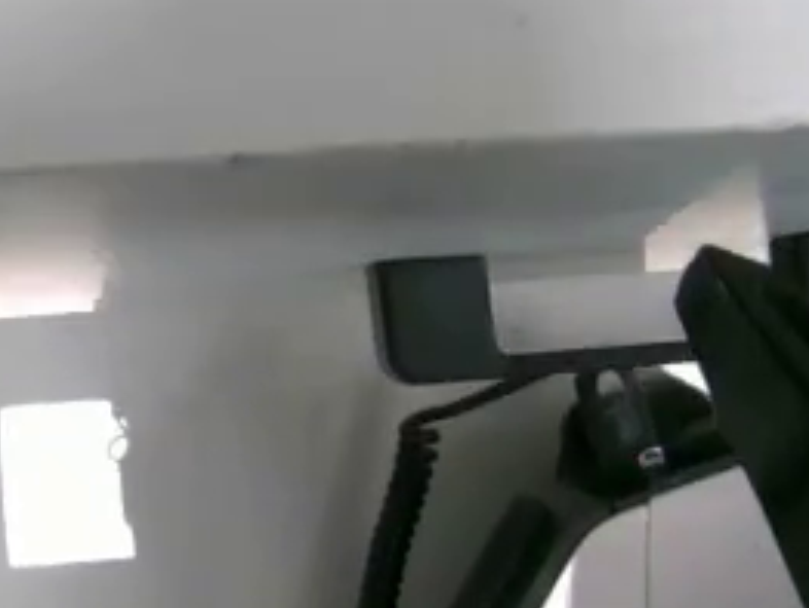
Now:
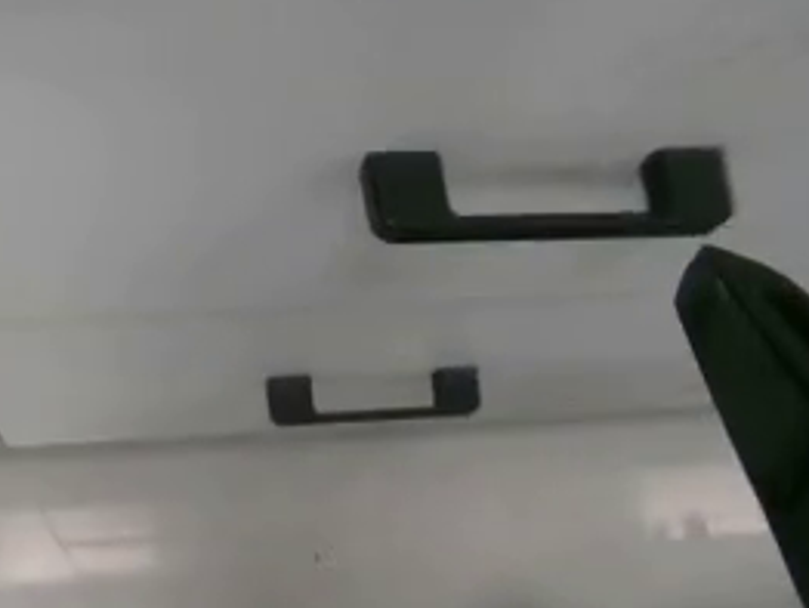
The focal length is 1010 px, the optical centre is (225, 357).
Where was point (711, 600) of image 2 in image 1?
hidden
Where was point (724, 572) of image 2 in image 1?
hidden
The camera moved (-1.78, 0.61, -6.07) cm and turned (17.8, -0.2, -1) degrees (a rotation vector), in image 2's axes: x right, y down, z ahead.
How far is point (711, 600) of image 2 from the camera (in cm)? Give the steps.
Same point in image 1: hidden, so can't triangulate
Estimated depth ≈ 67.9 cm
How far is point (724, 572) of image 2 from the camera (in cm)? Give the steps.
Same point in image 1: hidden, so can't triangulate
Estimated depth ≈ 68.5 cm
